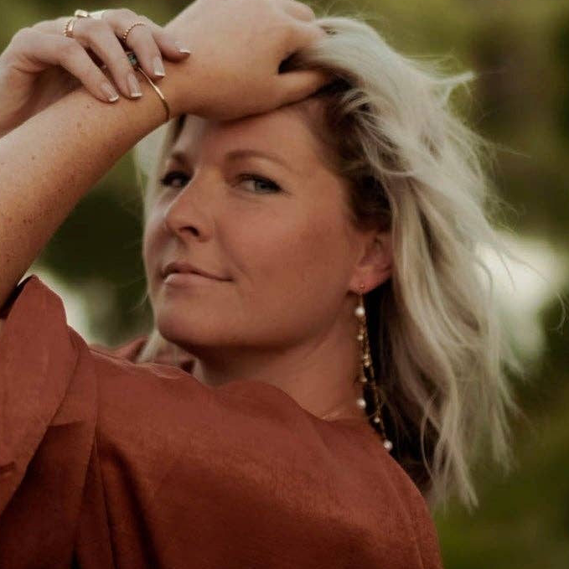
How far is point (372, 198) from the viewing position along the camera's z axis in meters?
1.72

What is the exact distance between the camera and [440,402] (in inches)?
70.4

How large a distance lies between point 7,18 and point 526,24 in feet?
44.2

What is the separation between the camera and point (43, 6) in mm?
24801

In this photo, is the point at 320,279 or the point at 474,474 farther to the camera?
the point at 474,474

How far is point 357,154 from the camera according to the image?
1690 mm

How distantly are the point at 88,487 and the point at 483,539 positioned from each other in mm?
3751

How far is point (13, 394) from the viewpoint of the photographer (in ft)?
4.03

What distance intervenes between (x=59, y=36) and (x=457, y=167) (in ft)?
1.82

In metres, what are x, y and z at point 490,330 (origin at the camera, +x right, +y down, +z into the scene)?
(0.27, 0.06, 1.80)

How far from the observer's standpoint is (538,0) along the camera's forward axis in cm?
3382

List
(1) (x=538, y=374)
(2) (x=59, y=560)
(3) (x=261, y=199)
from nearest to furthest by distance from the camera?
1. (2) (x=59, y=560)
2. (3) (x=261, y=199)
3. (1) (x=538, y=374)

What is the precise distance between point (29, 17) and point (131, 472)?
75.1 feet

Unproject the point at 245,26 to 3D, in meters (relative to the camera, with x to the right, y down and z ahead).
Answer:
(-0.05, -0.30, 1.58)

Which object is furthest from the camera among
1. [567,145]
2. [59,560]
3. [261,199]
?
[567,145]

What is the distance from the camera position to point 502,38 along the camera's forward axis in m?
31.0

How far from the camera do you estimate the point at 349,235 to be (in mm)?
1718

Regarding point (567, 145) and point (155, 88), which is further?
point (567, 145)

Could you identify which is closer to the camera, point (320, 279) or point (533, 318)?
point (320, 279)

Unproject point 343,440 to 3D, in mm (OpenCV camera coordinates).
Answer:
(66, 172, 1507)

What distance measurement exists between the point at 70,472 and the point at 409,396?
66 cm

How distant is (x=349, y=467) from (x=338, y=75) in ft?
1.67

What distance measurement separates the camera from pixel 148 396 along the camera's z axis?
1.31 metres
